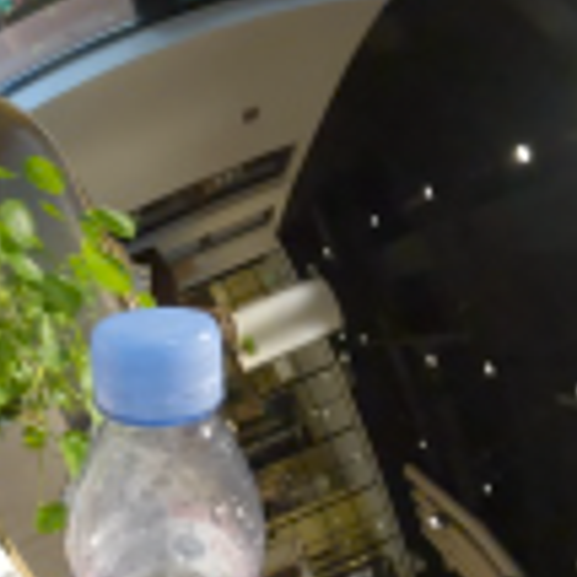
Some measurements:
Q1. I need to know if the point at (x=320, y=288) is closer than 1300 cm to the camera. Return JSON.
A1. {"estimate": true}

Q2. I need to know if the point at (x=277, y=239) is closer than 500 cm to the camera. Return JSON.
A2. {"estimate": false}

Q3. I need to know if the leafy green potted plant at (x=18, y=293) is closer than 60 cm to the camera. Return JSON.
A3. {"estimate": true}

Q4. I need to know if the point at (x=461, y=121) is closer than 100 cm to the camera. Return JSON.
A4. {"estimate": false}

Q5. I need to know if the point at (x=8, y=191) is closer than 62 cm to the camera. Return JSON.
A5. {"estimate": false}

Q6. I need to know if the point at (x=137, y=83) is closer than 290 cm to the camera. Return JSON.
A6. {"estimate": true}

